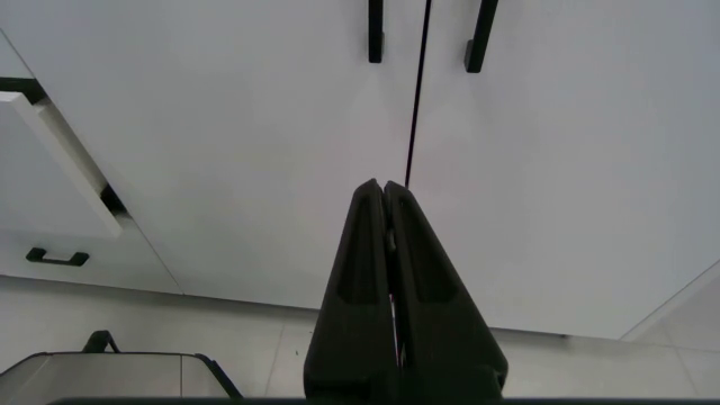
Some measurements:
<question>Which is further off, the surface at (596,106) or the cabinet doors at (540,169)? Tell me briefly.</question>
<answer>The cabinet doors at (540,169) is the more distant one.</answer>
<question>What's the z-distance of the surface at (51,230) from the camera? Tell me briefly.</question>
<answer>Roughly 55 centimeters.</answer>
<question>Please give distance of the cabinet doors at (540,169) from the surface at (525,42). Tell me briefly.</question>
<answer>14 centimeters or so.</answer>
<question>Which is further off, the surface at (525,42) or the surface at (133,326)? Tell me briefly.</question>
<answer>The surface at (133,326) is the more distant one.</answer>
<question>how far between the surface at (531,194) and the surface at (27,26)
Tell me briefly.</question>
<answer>Looks like 49 centimeters.</answer>
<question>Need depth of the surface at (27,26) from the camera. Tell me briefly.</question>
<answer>30 centimeters.</answer>
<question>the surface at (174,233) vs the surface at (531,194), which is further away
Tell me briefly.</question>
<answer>That's the surface at (174,233).</answer>
